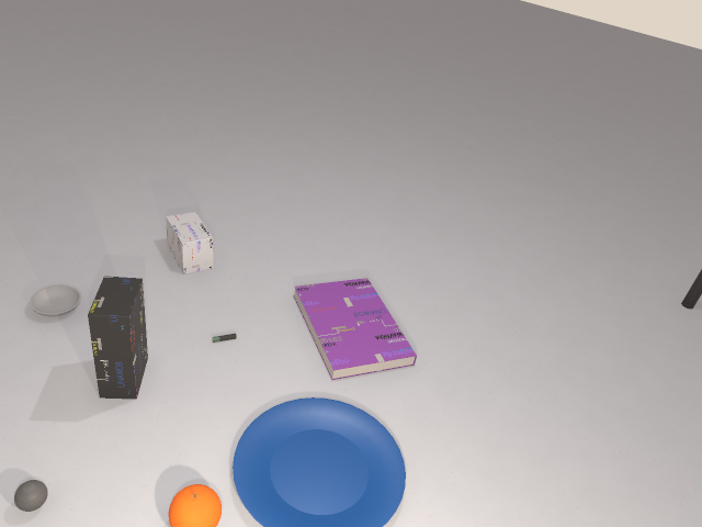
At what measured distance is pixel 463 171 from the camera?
6.207ft

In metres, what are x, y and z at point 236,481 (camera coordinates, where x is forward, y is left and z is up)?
(0.855, 0.166, -0.316)

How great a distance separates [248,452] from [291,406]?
0.369ft

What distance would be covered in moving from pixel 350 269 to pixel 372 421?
45.2 cm

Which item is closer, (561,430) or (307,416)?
(307,416)

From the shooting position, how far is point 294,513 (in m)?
0.839

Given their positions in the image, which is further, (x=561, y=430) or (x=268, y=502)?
(x=561, y=430)

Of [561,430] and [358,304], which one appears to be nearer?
[561,430]

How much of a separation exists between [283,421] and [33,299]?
21.14 inches

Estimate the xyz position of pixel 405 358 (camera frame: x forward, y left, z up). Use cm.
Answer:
(111.2, -10.2, -17.9)

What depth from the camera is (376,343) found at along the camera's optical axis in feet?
3.705

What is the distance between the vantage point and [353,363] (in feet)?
3.525

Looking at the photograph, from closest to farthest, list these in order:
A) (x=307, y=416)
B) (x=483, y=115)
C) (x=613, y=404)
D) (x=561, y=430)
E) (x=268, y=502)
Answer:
(x=268, y=502), (x=307, y=416), (x=561, y=430), (x=613, y=404), (x=483, y=115)

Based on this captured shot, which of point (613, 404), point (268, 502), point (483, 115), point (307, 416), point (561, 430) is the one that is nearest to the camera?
point (268, 502)

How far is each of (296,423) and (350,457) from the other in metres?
0.104

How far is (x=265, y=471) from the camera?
0.888m

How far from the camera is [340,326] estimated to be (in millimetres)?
1153

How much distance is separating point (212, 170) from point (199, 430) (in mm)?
899

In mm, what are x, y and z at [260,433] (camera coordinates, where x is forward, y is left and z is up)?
(935, 144, -269)

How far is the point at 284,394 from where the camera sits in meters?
1.024

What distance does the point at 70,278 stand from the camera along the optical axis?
1.192 m

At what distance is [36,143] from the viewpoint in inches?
64.30

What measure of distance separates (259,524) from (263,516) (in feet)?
0.054
